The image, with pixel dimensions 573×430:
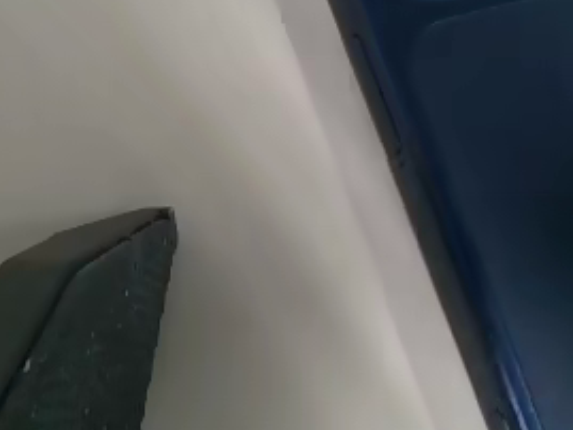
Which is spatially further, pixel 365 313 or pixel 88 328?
pixel 365 313

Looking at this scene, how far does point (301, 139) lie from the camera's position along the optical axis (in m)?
0.110

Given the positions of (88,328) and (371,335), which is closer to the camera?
(88,328)

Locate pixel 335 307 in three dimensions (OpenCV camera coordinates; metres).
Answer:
(0.006, 0.012, 0.108)

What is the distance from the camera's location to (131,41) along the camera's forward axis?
0.343ft

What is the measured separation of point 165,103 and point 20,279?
1.41 inches

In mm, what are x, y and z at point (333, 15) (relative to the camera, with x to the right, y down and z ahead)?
(6, -27, 114)

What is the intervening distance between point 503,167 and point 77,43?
0.181 feet

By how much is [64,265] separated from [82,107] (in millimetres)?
30

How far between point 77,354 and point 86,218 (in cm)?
2.8

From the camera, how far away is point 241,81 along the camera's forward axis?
0.357 feet

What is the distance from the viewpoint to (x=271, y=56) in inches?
4.36

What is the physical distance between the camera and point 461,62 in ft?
0.356

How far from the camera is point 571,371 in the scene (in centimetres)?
10.5

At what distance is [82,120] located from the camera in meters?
0.101

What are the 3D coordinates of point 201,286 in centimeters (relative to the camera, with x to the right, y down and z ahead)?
(-1.0, 0.8, 10.3)

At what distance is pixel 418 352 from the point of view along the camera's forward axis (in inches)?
4.36

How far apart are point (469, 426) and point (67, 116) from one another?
0.211 ft

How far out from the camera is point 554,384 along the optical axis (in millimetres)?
104
